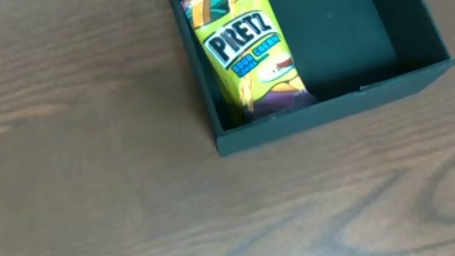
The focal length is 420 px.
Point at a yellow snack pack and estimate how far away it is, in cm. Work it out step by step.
Position in the image: (229, 12)
Endpoints: (213, 66), (281, 35)
Span in the image = sqrt((281 - 213)**2 + (66 - 35)**2) = 75 px
Physical span ~ 6.8 cm
Distance from the camera = focal length * physical span / span in the image = 420 * 6.8 / 75 = 38.1 cm
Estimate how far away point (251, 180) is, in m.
0.399
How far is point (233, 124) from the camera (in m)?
0.406
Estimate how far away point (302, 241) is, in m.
0.387
